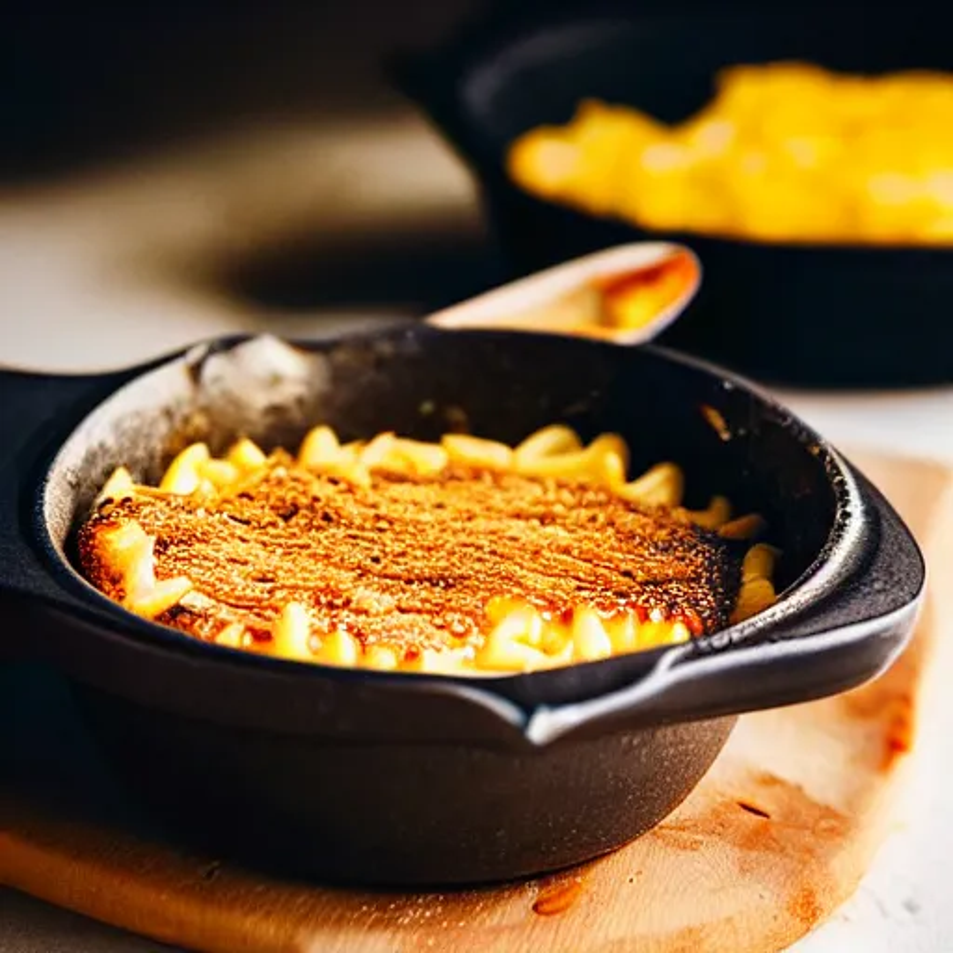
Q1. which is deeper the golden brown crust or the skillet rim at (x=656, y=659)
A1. As for the golden brown crust and the skillet rim at (x=656, y=659), the farther away is the golden brown crust.

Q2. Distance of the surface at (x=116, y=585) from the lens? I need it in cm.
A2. Looking through the camera, the surface at (x=116, y=585) is about 45.3 centimetres away.

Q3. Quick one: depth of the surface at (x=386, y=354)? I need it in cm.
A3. From the viewpoint of this photo, the surface at (x=386, y=354) is 53.6 centimetres away.

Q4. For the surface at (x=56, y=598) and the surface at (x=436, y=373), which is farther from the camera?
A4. Between the surface at (x=56, y=598) and the surface at (x=436, y=373), the greater distance from the camera belongs to the surface at (x=436, y=373).

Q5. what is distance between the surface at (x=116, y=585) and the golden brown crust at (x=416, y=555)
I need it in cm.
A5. The segment joining the surface at (x=116, y=585) and the golden brown crust at (x=416, y=555) has a length of 5.8 centimetres.

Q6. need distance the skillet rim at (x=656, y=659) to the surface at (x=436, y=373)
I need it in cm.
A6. The segment joining the skillet rim at (x=656, y=659) and the surface at (x=436, y=373) has a length of 15.6 centimetres.

